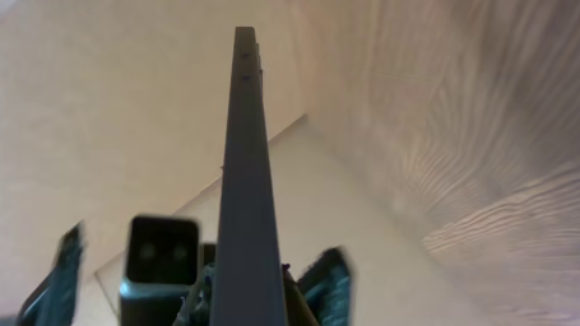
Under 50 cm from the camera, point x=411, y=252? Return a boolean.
false

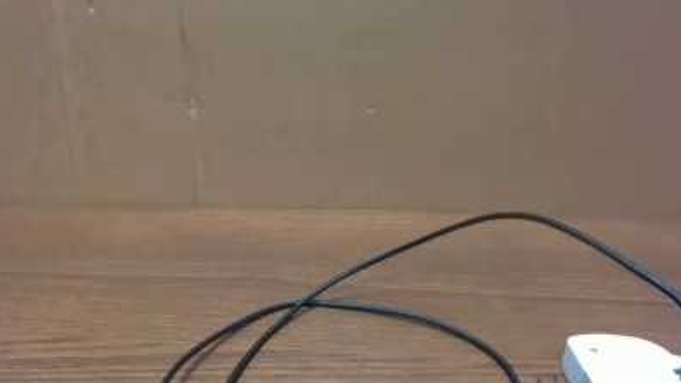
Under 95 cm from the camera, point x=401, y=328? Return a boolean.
true

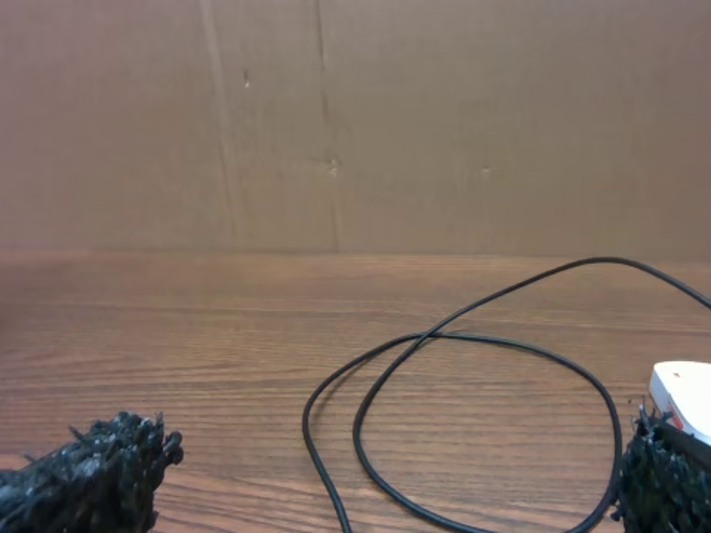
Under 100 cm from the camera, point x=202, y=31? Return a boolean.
true

